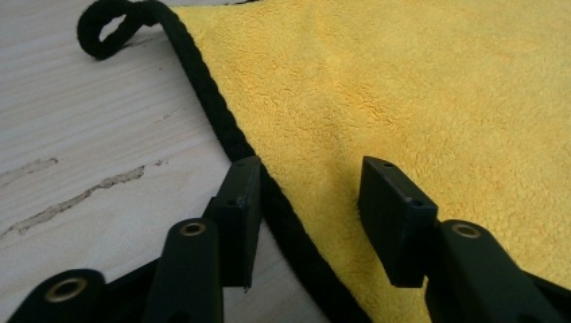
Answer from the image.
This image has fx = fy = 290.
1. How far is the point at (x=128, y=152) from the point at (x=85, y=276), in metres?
0.077 metres
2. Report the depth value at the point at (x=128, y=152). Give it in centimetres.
Estimated at 12.3 centimetres.
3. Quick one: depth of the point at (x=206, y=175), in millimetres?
118 millimetres, roughly.
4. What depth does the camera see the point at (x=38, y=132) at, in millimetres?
128 millimetres, roughly.
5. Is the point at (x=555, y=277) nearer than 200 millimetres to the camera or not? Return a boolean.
True
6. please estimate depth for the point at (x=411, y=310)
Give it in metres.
Depth: 0.080 metres.
